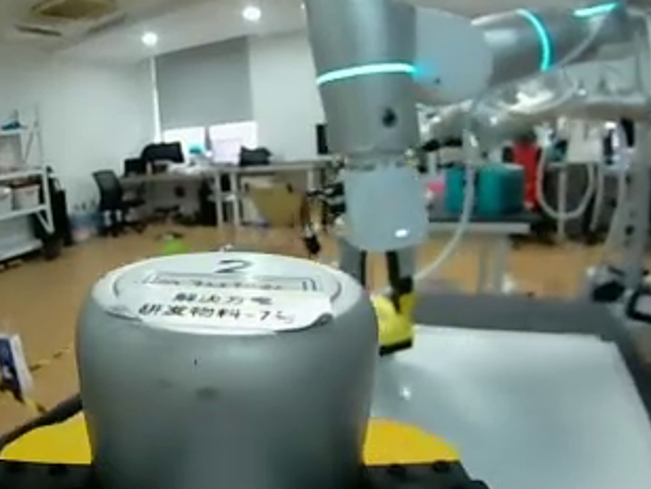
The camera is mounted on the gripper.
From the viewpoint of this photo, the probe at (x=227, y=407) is 0.06 m away.
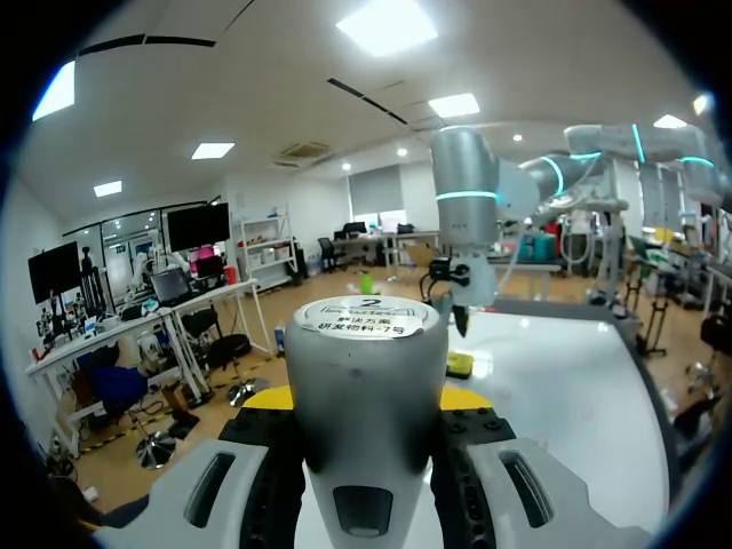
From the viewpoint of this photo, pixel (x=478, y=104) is 2.35 m away.
